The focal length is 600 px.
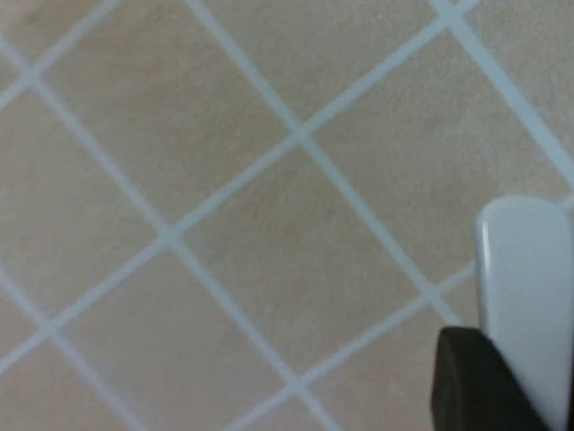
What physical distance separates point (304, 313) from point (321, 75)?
5.5 cm

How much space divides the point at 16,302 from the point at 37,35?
0.064m

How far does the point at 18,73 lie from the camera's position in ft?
0.464

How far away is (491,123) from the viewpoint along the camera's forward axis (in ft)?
0.428

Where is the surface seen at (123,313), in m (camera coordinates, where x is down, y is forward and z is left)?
(0.024, 0.148, 0.040)

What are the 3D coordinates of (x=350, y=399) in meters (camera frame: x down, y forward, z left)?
(0.044, 0.144, -0.015)

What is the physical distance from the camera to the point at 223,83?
0.136 m

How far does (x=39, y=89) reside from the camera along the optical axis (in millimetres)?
141

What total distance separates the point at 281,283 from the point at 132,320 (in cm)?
3.8

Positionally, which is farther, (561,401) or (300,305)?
(300,305)

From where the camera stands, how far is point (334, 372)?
14.4 cm

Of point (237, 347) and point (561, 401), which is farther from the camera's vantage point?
point (237, 347)

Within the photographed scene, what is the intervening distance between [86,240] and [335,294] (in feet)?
0.199

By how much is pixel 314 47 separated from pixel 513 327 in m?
0.071

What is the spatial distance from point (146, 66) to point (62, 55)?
0.065 feet

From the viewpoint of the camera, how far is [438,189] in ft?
0.440

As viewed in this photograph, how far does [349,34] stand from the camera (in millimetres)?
131

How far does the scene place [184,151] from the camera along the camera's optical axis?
0.140 metres

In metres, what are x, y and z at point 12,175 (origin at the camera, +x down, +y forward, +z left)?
(-0.010, 0.146, 0.065)

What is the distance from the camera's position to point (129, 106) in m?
0.140
